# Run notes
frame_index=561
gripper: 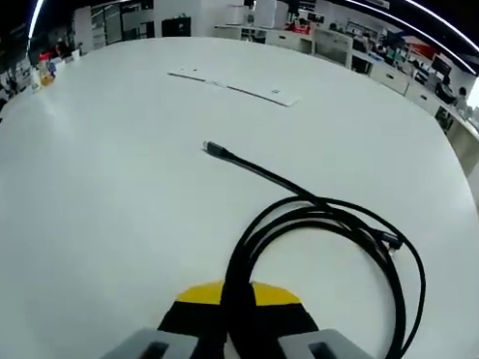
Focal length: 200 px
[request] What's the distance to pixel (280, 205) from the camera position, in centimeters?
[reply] 17.2 cm
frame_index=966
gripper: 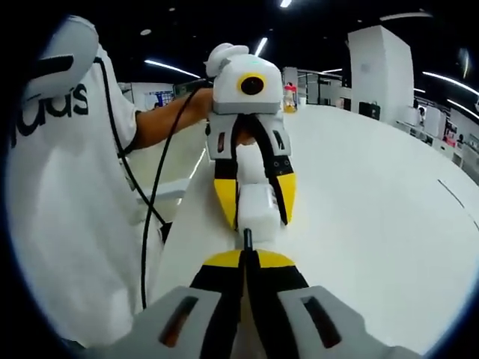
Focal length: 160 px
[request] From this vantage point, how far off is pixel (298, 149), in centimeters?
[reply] 33.5 cm
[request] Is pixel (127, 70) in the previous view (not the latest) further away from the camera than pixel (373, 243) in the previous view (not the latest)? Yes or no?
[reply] Yes
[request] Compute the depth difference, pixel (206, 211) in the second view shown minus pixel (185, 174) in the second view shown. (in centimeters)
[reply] -183.4 cm
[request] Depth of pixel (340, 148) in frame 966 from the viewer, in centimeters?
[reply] 33.9 cm
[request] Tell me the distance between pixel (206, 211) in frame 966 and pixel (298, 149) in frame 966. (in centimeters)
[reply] 24.7 cm
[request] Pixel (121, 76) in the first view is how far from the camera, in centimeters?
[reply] 44.2 cm
